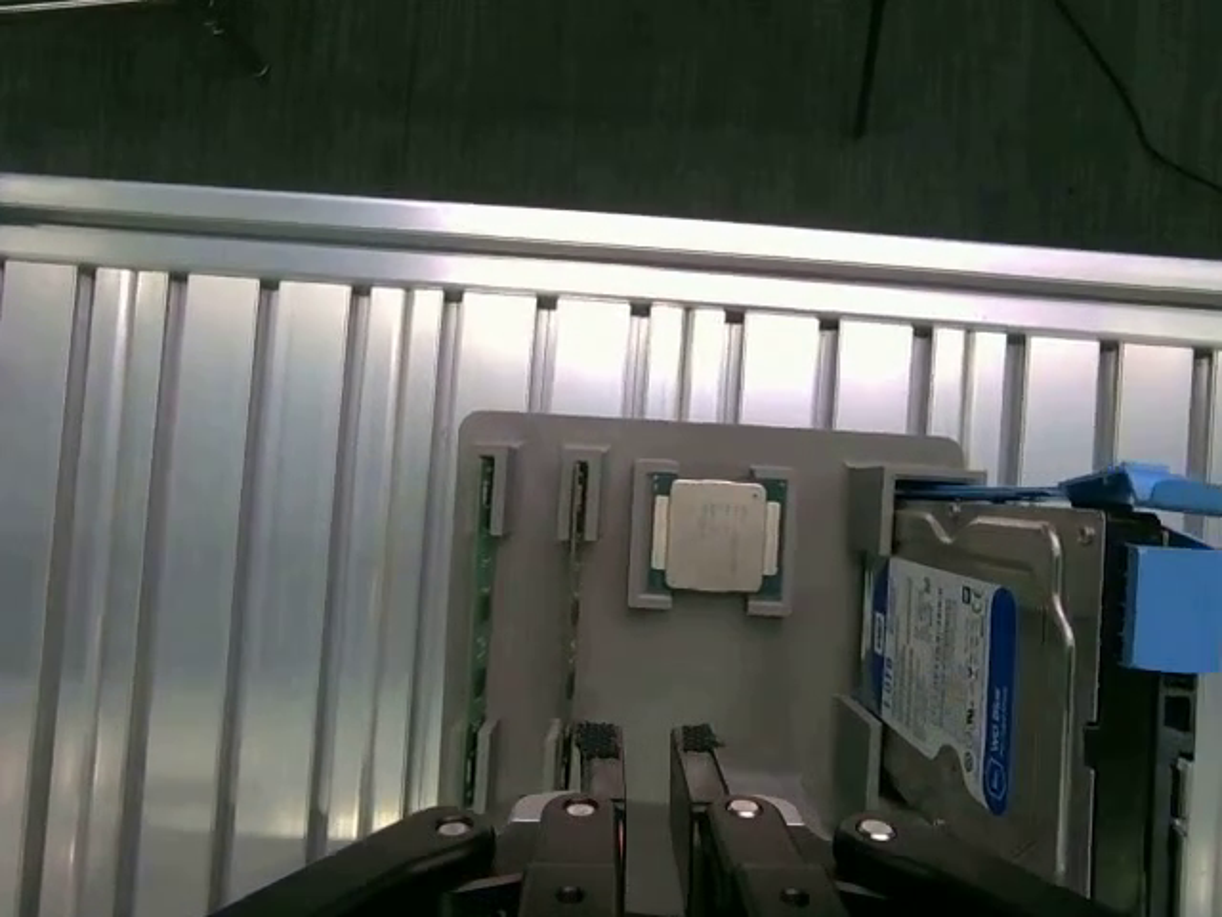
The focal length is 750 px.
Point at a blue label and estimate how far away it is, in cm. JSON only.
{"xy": [1003, 616], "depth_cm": 19.5}
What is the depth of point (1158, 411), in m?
0.315
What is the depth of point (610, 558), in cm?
30.5
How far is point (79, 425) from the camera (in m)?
0.319
